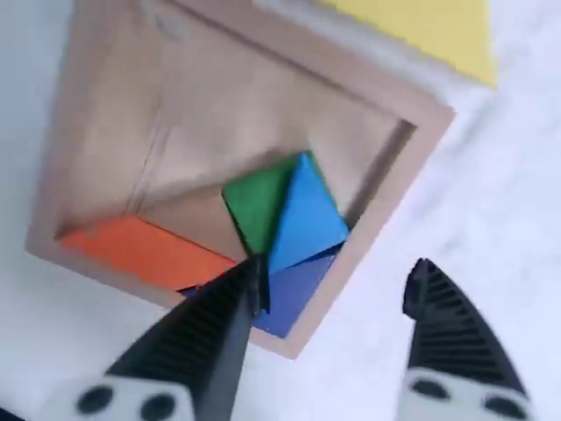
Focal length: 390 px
What's the camera's distance to pixel 537,86?
1. 0.133 metres
2. 0.093 metres
3. 0.065 metres
Answer: 1.
When you look at this picture and think about how far things are from the camera, which would you say is nearer, pixel 397,378 or pixel 461,259?
1. pixel 461,259
2. pixel 397,378
Answer: 1.
Tell me the distance from the viewpoint to pixel 429,62.
1. 0.013 metres
2. 0.060 metres
3. 0.028 metres
4. 0.130 metres
Answer: 4.
Estimate the true distance between pixel 429,62 and pixel 67,88.
1. 0.189 metres
2. 0.121 metres
Answer: 2.
If I'm looking through this camera, how far away is pixel 67,88?
1. 0.274 metres
2. 0.133 metres
Answer: 2.
